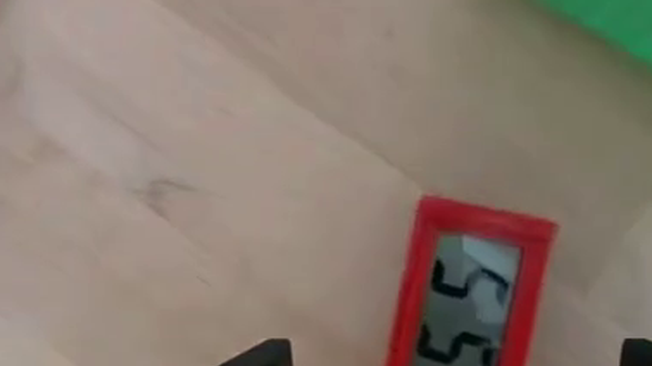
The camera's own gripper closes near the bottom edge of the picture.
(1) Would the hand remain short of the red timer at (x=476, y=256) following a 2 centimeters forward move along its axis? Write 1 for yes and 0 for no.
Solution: 1
